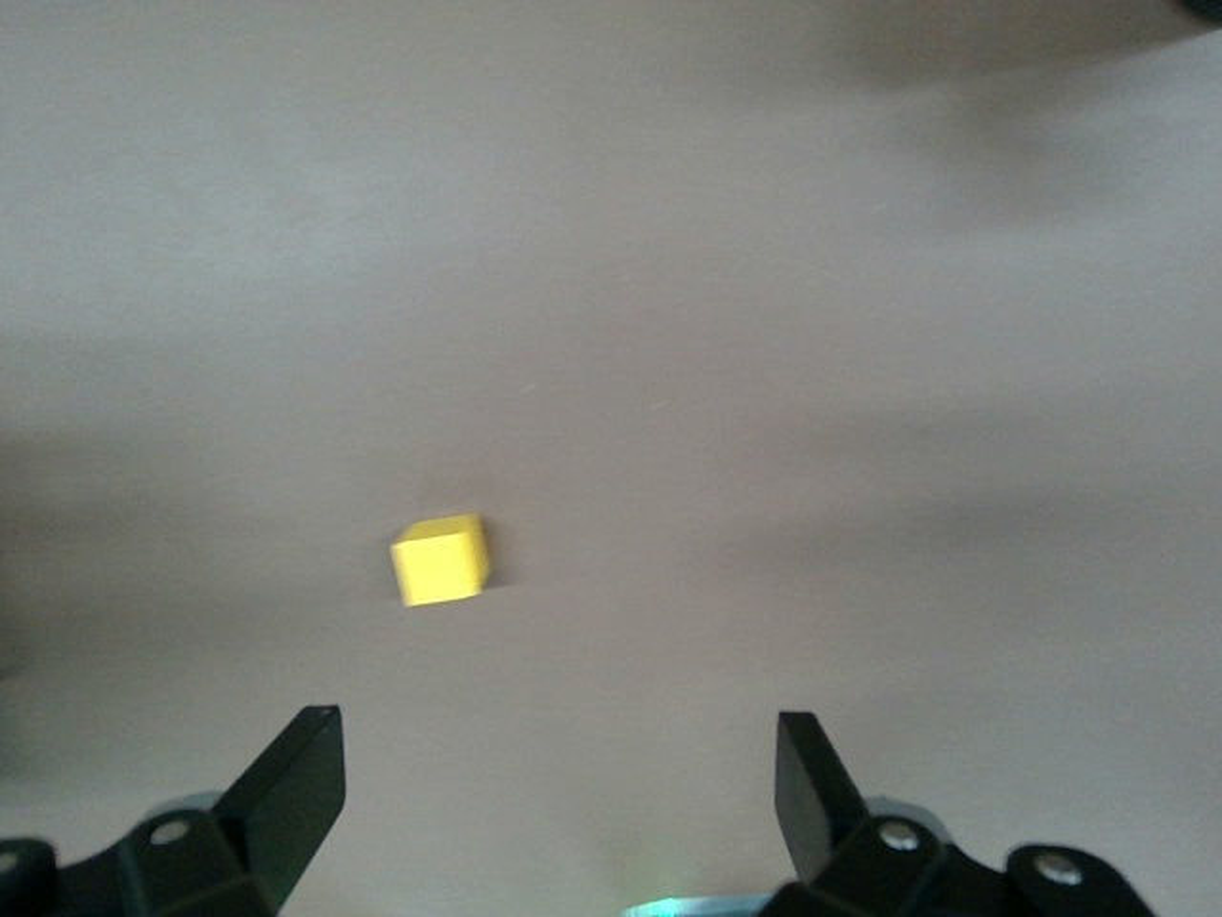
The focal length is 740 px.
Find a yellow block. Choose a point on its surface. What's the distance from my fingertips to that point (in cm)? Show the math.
Where the fingertips would meet: at (567, 730), depth ≈ 16.4 cm
Yellow block: at (440, 554), depth ≈ 53.2 cm
Ahead = object depth − fingertip depth = 53.2 − 16.4 = 36.8 cm
Right of the fingertips ≈ -11.6 cm
Down from the fingertips ≈ 0.8 cm
Distance = √(ahead² + right² + down²) = √(36.8² + (-11.6)² + 0.8²) = 38.6 cm
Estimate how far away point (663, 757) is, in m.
0.630
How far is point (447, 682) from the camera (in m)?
0.614
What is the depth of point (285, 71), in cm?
50.1
